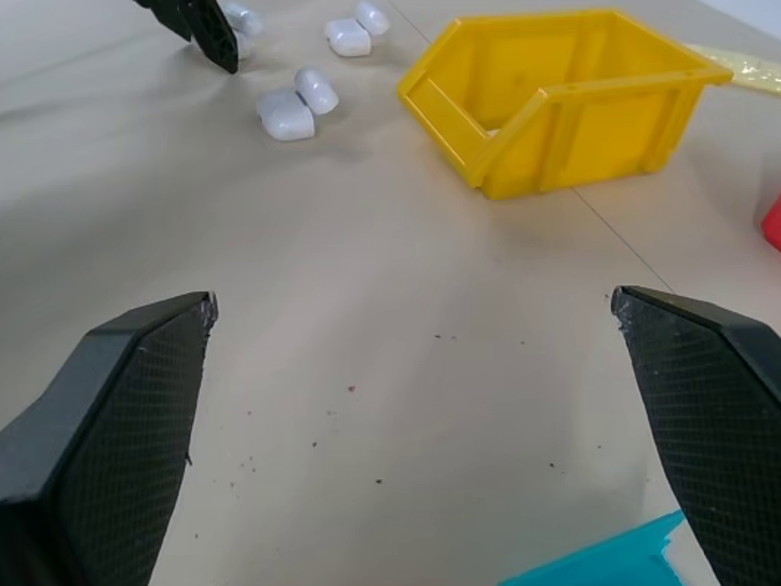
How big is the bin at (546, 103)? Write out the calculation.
True span ≈ 19.1 cm
Opposite edges: (410, 112), (700, 95)
Span in pixels = √((700 - 410)² + (112 - 95)²) = 290 px
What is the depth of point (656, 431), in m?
0.090
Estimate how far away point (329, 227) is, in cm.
35.5
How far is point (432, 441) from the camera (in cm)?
25.2
